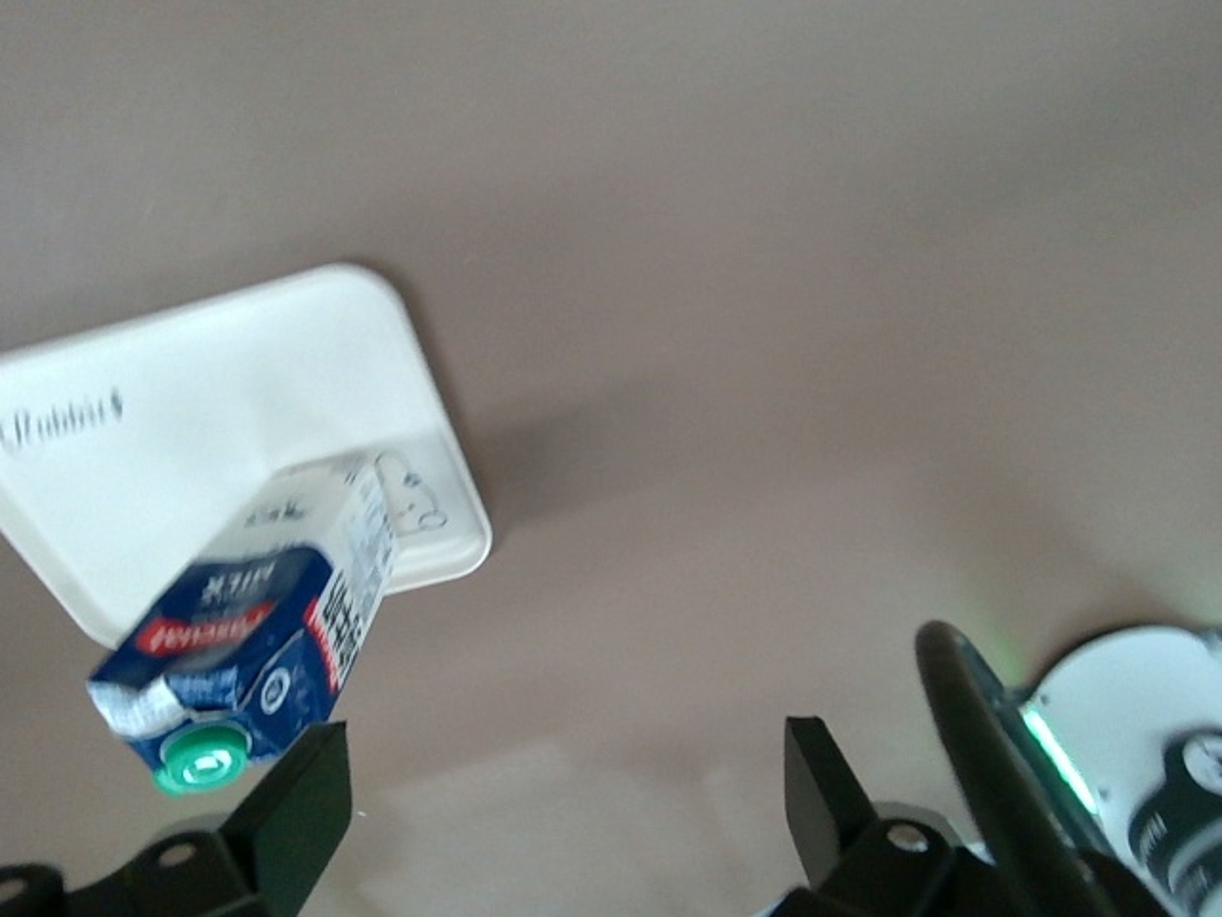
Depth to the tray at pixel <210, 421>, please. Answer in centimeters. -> 45.0 cm
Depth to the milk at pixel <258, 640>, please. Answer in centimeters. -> 30.5 cm
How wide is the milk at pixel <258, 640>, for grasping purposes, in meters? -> 0.101 m
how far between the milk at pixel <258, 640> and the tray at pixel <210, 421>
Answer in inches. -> 8.0 in
